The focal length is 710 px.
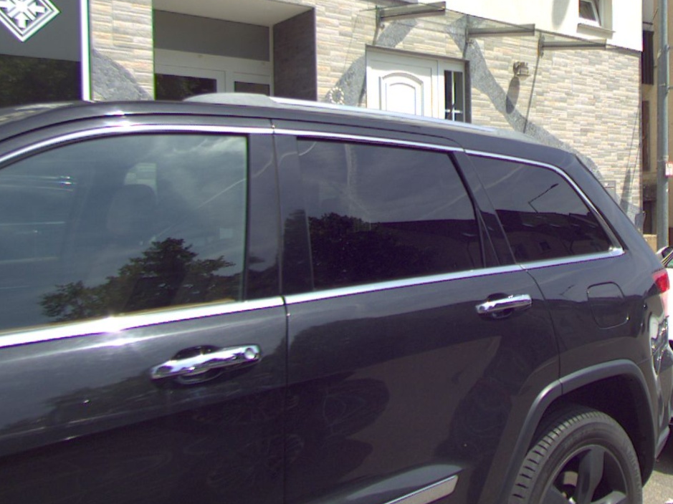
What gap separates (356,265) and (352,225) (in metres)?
1.19

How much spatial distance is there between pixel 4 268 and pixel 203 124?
153 cm

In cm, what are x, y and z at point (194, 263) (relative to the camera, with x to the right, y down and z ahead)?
(-61, 5, 330)

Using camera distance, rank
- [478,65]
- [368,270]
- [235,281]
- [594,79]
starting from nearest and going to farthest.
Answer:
[368,270], [235,281], [478,65], [594,79]

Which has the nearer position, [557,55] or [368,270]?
[368,270]

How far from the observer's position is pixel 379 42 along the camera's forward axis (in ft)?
23.1

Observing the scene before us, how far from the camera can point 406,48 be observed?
7254 mm

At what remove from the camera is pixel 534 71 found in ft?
27.3

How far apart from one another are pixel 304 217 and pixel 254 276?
165 cm

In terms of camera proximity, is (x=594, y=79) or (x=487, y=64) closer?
(x=487, y=64)

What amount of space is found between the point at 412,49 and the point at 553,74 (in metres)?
2.22

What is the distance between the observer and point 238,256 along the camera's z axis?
3.45m

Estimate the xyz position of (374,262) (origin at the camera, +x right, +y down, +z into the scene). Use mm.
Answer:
(170, 43, 3065)

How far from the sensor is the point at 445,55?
24.9 feet

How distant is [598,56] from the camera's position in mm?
8977

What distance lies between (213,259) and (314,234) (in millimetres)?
1579

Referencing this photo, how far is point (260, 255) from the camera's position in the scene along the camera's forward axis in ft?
11.4

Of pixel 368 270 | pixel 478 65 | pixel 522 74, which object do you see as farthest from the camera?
pixel 522 74

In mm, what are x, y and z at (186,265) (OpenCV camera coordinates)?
(-648, 53, 3327)

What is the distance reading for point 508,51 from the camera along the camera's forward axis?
8081 mm

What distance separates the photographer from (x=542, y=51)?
8312 millimetres

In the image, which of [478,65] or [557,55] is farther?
[557,55]

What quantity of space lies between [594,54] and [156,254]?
750 centimetres
